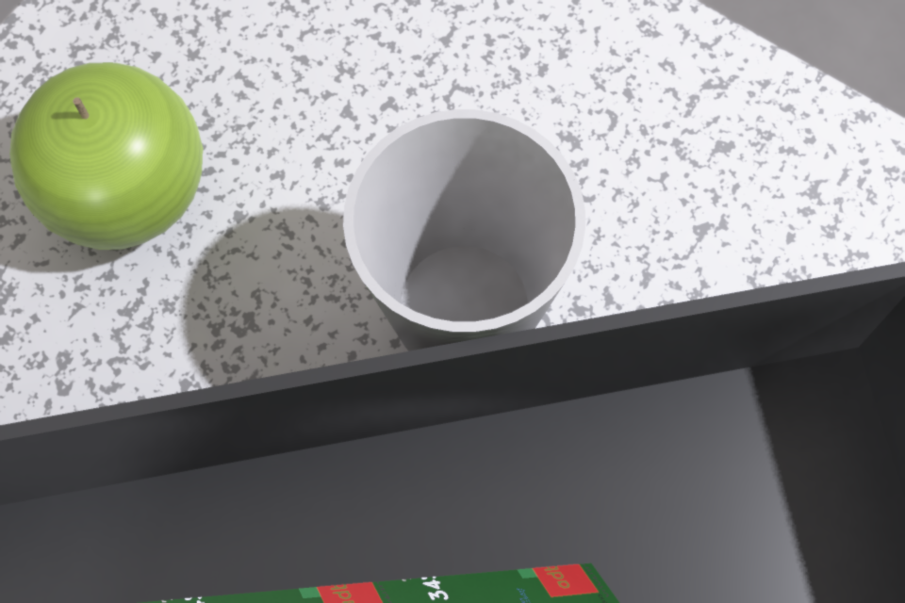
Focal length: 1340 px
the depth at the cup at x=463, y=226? About 46.7 cm
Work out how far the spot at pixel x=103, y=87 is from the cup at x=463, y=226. About 12.9 cm
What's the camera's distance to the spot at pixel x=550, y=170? About 41.1 cm
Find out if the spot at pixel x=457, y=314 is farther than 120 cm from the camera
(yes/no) No
